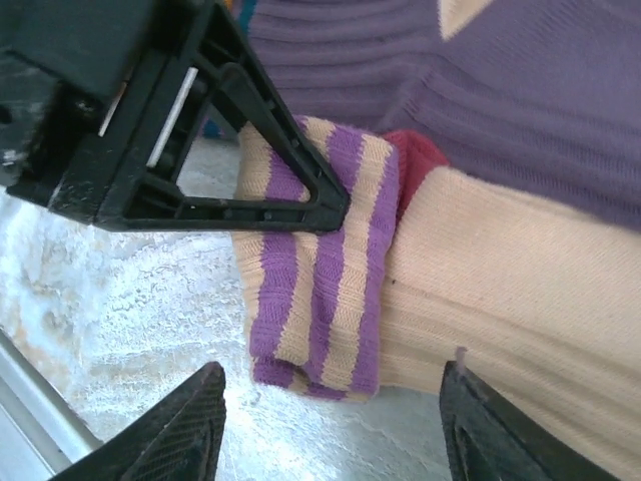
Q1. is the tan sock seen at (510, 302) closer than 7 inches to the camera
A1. yes

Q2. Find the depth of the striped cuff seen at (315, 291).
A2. 5.2 inches

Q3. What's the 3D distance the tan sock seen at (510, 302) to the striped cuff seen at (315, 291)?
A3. 2.6 inches

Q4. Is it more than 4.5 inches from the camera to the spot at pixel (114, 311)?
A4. yes

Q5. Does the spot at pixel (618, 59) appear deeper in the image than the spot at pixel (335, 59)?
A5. no

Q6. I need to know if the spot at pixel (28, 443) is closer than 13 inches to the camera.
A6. yes

